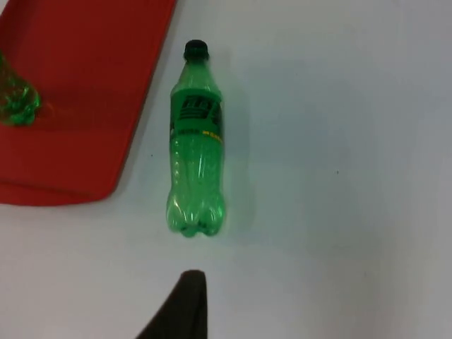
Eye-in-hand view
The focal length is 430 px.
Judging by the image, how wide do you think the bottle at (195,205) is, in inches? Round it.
2in
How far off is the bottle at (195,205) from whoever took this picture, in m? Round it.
0.43m
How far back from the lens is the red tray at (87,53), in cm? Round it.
60cm
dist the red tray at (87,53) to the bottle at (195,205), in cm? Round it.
31cm
